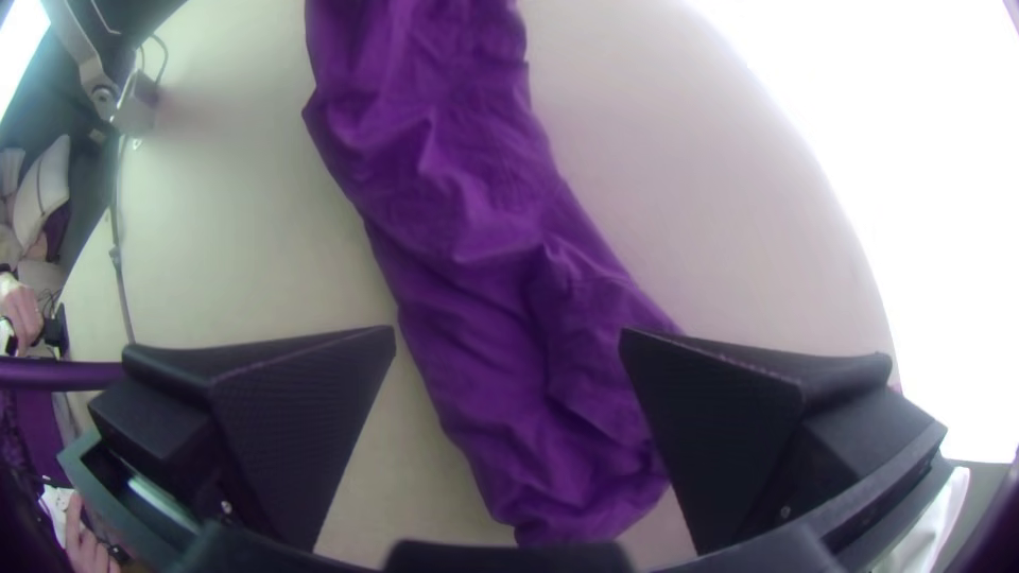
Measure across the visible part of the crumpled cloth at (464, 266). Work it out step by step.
Physical size ≈ 12.4 cm
Edge pixels: (395, 298), (584, 213)
Apparent size = √((584 − 395)² + (298 − 213)²) = 207 px
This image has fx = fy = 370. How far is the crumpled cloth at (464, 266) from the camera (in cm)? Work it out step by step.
Depth = focal length × physical size ÷ apparent size = 370 × 12.4 ÷ 207 = 22.2 cm
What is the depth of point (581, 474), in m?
0.17
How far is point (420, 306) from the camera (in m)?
0.20
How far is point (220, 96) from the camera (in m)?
0.28
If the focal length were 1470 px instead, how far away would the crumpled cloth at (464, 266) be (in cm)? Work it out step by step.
Depth = focal length × physical size ÷ apparent size = 1470 × 12.4 ÷ 207 = 88.1 cm
